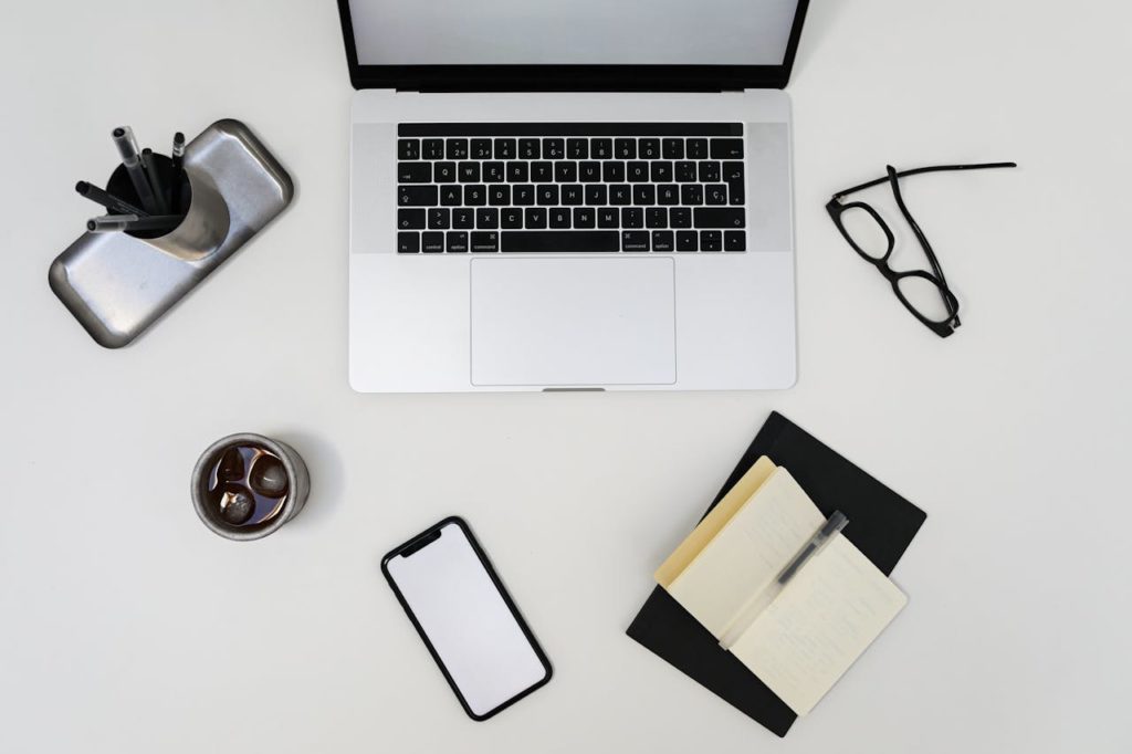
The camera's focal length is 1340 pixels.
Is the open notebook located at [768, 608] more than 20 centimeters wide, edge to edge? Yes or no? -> No.
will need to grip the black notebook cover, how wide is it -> To fit around the black notebook cover, the fingers should spread 15.1 centimeters.
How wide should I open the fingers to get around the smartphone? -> The smartphone has a width of 7.4 centimeters.
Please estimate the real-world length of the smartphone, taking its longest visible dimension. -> The object referred to as the smartphone is roughly 14.9 centimeters long.
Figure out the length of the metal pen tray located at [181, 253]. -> The longest measurement of the metal pen tray located at [181, 253] is around 19.6 centimeters.
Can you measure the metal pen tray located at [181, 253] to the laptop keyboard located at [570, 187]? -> A string stretched from the metal pen tray located at [181, 253] to the laptop keyboard located at [570, 187] would measure 30.4 centimeters.
